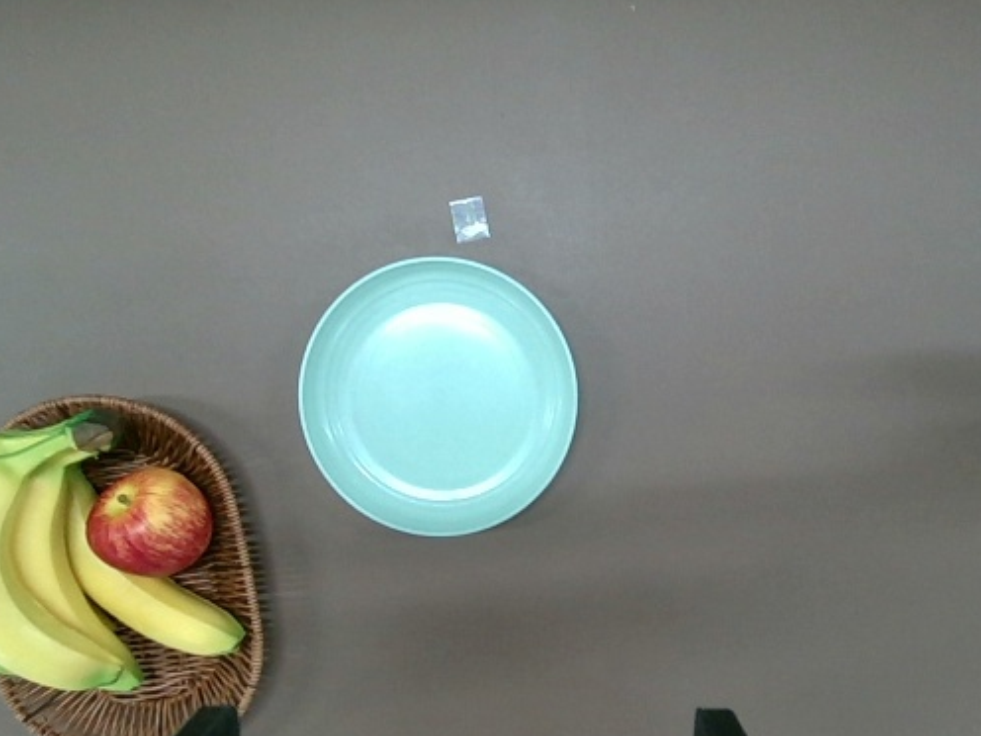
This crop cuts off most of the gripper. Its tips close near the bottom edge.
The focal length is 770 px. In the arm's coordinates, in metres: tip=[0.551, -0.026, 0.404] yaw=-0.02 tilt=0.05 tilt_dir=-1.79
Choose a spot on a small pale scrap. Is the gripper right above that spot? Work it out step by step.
Small pale scrap: at (469, 222)
Going straight down, the gripper lands at: (510, 443)
Offset right in the image ≈ -0.026 m
Offset up in the image ≈ 0.160 m
Image right, in the arm's axes = (cos(yaw), sin(yaw)) = (cos(-0.02), sin(-0.02)) = (1.000, -0.020)
Image up, in the arm's axes = (-sin(yaw), cos(yaw)) = (0.020, 1.000)
Move = offset right × image right + offset up × image up = -0.026 × (1.000, -0.020) + 0.160 × (0.020, 1.000) = (-0.023, 0.161) m
Target = tip + move = (0.551, -0.026) + (-0.023, 0.161) = (0.528, 0.135) m
Distance to move = √((-0.023)² + 0.161²) = 0.163 m
Lined up (within 0.02 m)? 0.163 ≥ 0.02, so no
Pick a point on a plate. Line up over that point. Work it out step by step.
Plate: at (440, 380)
Going straight down, the gripper lands at: (510, 443)
Offset right in the image ≈ -0.050 m
Offset up in the image ≈ 0.047 m
Image right, in the arm's axes = (cos(yaw), sin(yaw)) = (cos(-0.02), sin(-0.02)) = (1.000, -0.020)
Image up, in the arm's axes = (-sin(yaw), cos(yaw)) = (0.020, 1.000)
Move = offset right × image right + offset up × image up = -0.050 × (1.000, -0.020) + 0.047 × (0.020, 1.000) = (-0.049, 0.048) m
Target = tip + move = (0.551, -0.026) + (-0.049, 0.048) = (0.502, 0.022) m
Distance to move = √((-0.049)² + 0.048²) = 0.069 m
Lined up before moving (within 0.02 m)? 0.069 ≥ 0.02, so no
